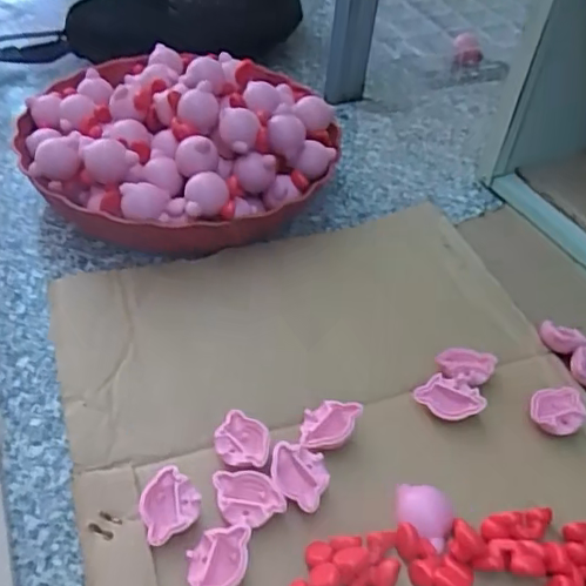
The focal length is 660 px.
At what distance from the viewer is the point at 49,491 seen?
33.7cm

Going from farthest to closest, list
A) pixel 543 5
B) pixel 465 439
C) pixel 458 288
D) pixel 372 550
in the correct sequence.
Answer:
pixel 543 5
pixel 458 288
pixel 465 439
pixel 372 550

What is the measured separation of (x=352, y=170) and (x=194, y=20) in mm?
477

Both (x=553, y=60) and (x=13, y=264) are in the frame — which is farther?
(x=553, y=60)

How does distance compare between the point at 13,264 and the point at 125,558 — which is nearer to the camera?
the point at 125,558

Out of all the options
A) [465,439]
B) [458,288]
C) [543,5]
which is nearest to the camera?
[465,439]

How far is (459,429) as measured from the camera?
371mm

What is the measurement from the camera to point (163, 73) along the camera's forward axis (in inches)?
20.57

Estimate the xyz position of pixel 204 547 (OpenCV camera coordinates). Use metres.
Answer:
(-0.041, 0.119, 0.303)

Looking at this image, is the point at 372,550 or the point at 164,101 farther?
the point at 164,101

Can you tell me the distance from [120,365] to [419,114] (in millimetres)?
388

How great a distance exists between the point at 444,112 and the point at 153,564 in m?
0.491

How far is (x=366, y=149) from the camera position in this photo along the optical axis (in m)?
0.588

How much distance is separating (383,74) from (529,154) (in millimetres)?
216

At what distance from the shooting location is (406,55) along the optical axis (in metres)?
0.733

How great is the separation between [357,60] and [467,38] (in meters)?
0.128

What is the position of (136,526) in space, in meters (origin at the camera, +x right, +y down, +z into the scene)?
(-0.076, 0.114, 0.317)

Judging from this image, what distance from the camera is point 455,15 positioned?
0.767m

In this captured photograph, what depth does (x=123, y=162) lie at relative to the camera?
1.449ft

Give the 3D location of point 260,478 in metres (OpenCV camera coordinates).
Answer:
(-0.017, 0.093, 0.327)

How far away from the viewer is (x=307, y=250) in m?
0.482

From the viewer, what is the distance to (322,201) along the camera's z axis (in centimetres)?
52.4

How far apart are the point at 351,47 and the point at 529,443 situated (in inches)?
21.42
